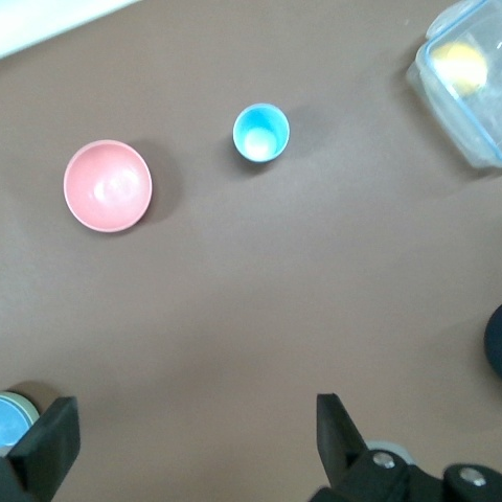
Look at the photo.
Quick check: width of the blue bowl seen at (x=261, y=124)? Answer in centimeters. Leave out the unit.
8.1
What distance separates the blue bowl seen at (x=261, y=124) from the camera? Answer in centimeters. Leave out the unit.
60.8
